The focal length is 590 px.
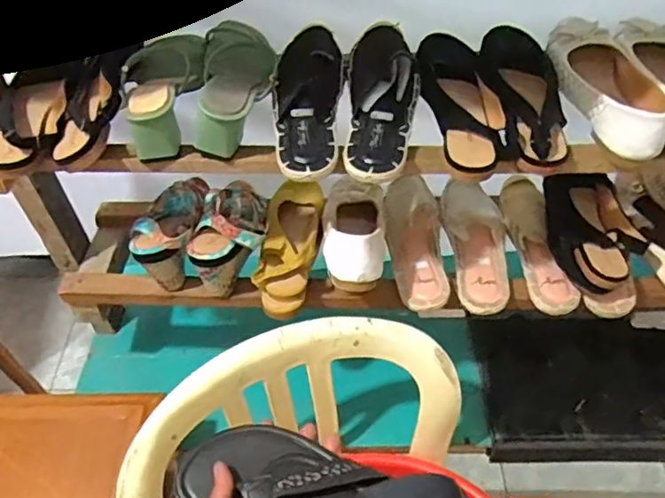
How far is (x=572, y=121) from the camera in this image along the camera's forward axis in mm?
689

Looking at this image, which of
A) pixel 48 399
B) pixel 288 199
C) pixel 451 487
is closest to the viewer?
pixel 451 487

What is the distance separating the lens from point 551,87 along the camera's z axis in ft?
2.229

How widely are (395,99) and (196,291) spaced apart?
1.237 feet

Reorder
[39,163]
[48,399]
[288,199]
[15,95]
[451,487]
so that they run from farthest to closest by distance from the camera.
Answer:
[288,199]
[48,399]
[15,95]
[39,163]
[451,487]

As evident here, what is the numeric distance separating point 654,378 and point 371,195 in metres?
0.544

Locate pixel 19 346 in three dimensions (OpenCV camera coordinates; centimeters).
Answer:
(-96.1, 30.1, 180.3)

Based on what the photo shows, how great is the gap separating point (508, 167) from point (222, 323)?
0.584 m

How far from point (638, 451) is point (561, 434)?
0.112 meters

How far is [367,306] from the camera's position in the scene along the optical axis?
2.628 feet

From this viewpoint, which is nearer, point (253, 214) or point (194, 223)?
point (194, 223)

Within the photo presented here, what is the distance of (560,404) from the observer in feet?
3.115

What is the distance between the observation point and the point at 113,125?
65.4 cm

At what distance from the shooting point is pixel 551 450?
888 mm

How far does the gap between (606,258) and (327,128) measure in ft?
1.287

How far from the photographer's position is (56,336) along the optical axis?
1.649 m

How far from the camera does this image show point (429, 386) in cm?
76.6

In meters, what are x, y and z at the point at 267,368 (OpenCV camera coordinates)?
(-0.080, 0.146, 0.717)

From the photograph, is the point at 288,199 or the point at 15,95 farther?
the point at 288,199

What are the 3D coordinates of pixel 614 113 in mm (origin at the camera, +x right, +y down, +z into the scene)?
(298, -143, 620)

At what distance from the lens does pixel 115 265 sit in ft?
2.971

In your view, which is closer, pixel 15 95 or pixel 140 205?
pixel 15 95

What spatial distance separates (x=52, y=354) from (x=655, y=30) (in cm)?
156.0
